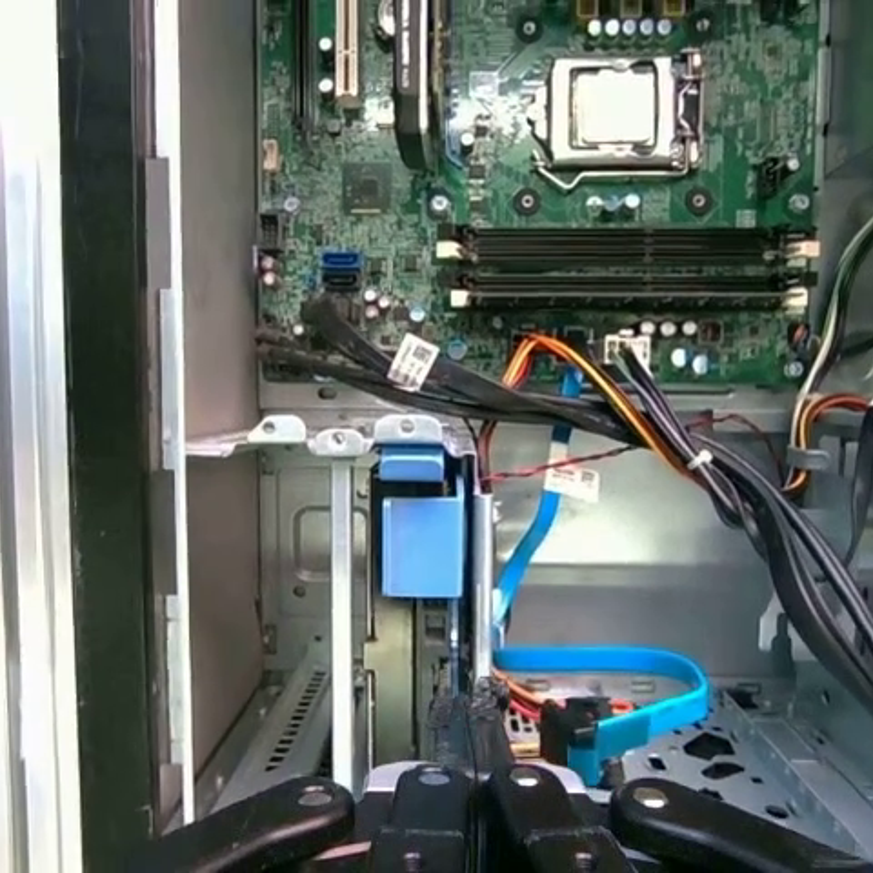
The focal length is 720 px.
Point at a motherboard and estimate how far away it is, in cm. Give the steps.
Location: (581, 171)
Opposite edges: (260, 185), (813, 194)
Size in pixels = sqrt((813 - 260)^2 + (194 - 185)^2) = 553 px
Physical size ≈ 24.2 cm
Distance from the camera = focal length * physical size / size in pixels = 720 * 24.2 / 553 = 31.5 cm
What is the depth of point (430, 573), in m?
0.188
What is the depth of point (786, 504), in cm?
25.6
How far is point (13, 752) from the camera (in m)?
0.367
